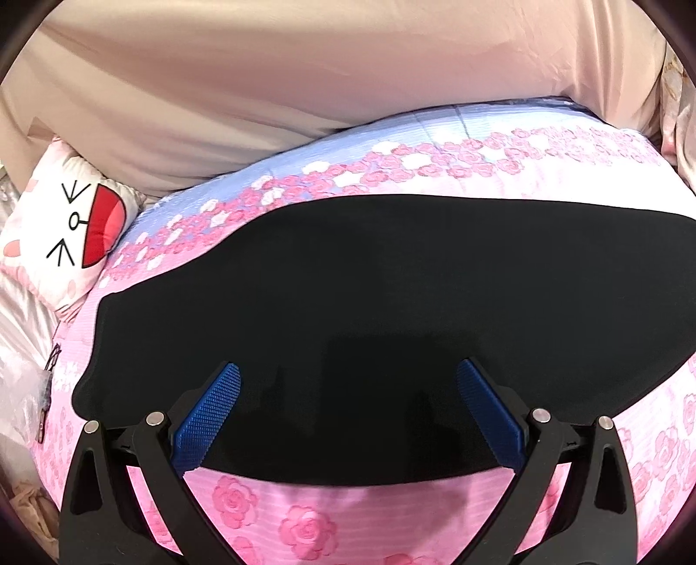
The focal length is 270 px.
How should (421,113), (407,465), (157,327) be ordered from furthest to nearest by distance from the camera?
(421,113), (157,327), (407,465)

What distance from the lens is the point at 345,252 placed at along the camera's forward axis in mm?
221

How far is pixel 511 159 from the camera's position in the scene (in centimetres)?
27.2

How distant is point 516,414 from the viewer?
0.065m

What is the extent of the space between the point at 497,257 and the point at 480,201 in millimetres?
68

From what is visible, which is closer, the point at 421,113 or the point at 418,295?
the point at 418,295

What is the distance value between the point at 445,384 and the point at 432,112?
17.13 inches

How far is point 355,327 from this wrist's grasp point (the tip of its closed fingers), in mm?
53

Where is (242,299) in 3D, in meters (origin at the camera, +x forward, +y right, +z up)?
(0.223, -0.092, -0.015)

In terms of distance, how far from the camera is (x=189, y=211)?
1.429ft

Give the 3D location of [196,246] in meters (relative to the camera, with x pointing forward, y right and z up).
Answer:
(0.341, -0.217, 0.052)

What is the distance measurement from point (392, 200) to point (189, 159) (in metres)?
0.433

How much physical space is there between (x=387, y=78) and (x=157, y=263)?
45.2 cm

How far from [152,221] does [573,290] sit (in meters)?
0.714

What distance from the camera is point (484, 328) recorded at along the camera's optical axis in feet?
0.517

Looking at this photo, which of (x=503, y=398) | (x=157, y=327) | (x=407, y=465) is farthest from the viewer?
(x=157, y=327)

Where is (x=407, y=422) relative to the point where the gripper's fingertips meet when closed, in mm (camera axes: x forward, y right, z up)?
(6, 35, -46)

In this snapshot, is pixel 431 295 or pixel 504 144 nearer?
pixel 431 295

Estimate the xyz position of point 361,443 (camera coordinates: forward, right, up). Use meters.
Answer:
(0.136, 0.009, -0.094)

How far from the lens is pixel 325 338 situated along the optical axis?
0.601 ft

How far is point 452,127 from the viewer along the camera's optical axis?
1.150 feet

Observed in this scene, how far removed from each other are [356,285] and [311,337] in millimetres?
52

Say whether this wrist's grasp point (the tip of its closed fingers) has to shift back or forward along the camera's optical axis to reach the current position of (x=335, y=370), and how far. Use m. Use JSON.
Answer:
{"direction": "forward", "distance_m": 0.038}

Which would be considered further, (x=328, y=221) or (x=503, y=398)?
(x=328, y=221)

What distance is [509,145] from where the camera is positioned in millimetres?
294

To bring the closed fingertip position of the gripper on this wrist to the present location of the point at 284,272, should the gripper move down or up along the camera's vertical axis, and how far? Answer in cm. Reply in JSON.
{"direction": "up", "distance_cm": 4.4}

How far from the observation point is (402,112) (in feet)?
1.311
